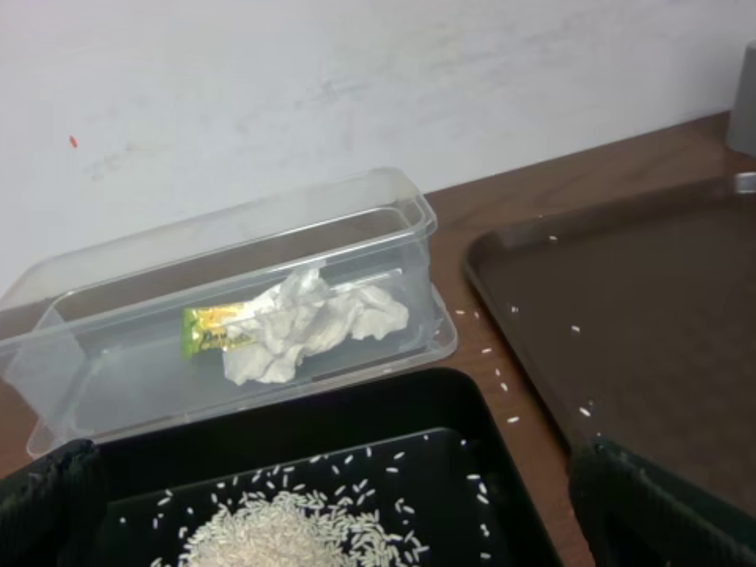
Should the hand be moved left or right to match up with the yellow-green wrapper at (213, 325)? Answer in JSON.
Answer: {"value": "left"}
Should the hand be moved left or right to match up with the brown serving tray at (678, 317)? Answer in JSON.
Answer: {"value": "right"}
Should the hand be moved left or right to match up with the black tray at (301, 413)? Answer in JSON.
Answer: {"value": "left"}
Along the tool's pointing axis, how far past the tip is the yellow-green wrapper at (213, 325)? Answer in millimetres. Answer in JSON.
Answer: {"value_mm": 228}
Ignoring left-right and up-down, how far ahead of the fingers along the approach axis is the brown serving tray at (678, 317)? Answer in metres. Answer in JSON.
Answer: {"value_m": 0.226}
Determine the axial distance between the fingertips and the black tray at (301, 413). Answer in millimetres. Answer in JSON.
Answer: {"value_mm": 169}
